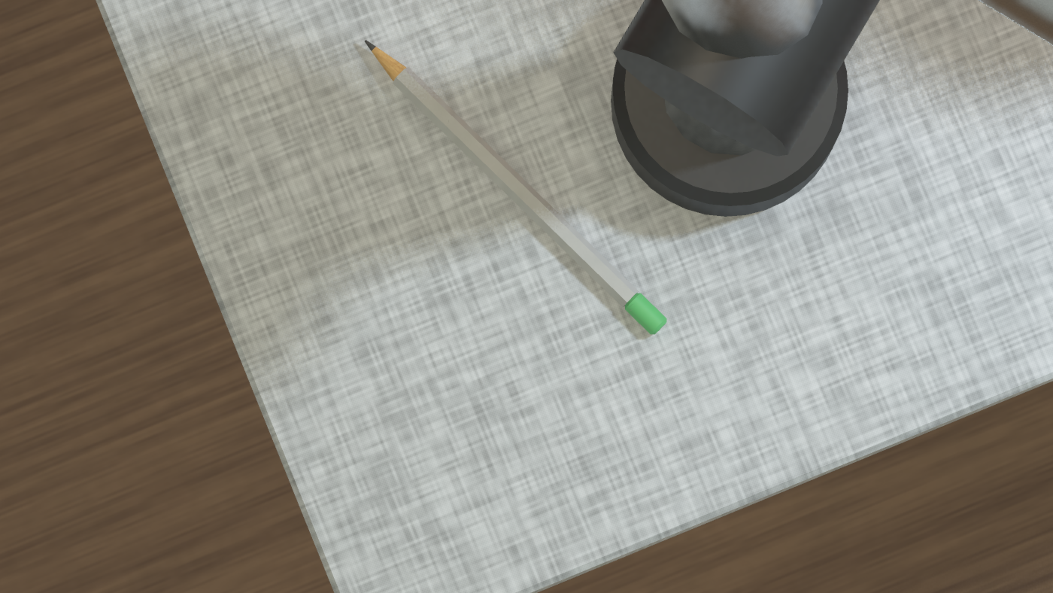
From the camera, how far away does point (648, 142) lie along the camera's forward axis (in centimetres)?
131.2

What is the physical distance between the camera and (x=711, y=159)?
51.64 inches

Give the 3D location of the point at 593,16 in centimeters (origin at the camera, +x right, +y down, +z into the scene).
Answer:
(2.4, -9.9, 135.3)

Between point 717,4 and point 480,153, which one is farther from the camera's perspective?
point 480,153

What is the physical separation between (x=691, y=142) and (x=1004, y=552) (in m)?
0.79

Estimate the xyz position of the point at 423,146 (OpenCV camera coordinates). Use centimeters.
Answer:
(-3.6, -5.3, 134.7)

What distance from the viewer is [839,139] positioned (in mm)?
1348

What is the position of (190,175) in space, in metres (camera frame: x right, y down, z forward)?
(-0.119, -0.043, 1.346)

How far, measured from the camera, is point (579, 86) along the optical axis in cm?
135.0

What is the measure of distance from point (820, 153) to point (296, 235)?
0.613 feet

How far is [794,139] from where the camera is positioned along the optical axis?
1.17 m

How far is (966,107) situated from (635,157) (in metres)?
0.12

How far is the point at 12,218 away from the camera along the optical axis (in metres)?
2.08

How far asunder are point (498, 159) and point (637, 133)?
0.183ft

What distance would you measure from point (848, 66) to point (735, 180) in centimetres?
7.1

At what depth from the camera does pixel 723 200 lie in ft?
4.31

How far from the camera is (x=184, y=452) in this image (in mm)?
2062

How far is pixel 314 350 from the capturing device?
1.34 m

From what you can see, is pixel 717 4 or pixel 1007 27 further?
pixel 1007 27

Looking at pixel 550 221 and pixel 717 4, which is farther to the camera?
pixel 550 221

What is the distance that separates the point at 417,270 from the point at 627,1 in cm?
12.2
